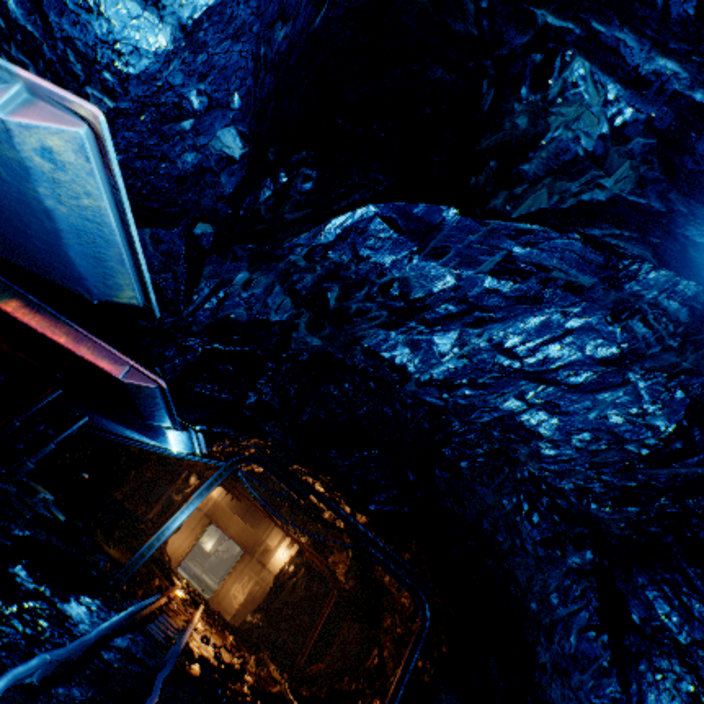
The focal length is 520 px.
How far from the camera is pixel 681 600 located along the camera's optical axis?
585 cm

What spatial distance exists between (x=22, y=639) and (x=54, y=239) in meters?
3.75

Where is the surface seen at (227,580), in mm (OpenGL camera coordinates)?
(-5126, -9037, -21954)

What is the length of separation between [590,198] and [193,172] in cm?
270

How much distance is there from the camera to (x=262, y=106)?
251 cm

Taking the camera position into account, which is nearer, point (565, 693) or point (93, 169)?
point (93, 169)

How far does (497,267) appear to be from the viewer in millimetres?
3659

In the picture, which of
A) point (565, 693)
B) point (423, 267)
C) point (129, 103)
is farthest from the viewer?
point (565, 693)

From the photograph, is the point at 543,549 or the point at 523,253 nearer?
the point at 523,253

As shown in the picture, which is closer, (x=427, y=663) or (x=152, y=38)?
(x=152, y=38)

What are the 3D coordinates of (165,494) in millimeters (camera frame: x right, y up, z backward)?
(-7157, -5265, -20064)

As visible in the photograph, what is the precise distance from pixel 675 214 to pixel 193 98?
3155 mm

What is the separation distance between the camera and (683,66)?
2.62 meters

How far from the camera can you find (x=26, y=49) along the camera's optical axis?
181 centimetres

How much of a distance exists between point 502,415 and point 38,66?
3550 millimetres

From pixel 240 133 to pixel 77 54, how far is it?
32.0 inches

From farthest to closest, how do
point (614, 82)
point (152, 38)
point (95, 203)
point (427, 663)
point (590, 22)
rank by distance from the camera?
point (427, 663) → point (614, 82) → point (590, 22) → point (95, 203) → point (152, 38)

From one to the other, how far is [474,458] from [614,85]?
5.53m

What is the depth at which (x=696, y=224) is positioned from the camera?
3480 millimetres

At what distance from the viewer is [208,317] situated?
13.5 feet

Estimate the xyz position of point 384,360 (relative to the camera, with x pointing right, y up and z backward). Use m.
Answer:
(0.23, -0.03, -3.97)

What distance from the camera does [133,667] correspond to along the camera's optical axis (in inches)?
236

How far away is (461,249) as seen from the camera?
3.72 meters
